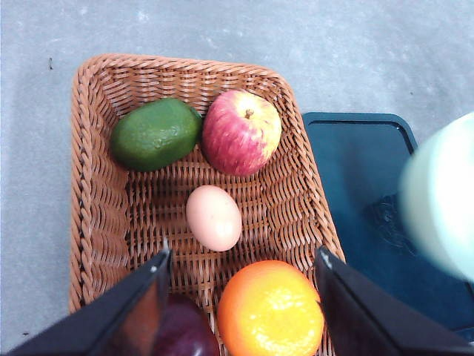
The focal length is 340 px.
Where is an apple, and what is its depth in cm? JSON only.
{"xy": [241, 131], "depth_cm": 27.8}
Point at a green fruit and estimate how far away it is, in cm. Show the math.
Location: (155, 133)
Edge pixels: (113, 156), (198, 113)
Size in the image = √((198 - 113)² + (156 - 113)²) = 95 px
Actual size ≈ 8.2 cm
Distance from the camera = focal length · actual size / size in the image = 340 · 8.2 / 95 = 29.3 cm
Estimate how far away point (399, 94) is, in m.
0.485
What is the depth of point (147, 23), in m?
0.405
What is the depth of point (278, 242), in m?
0.312
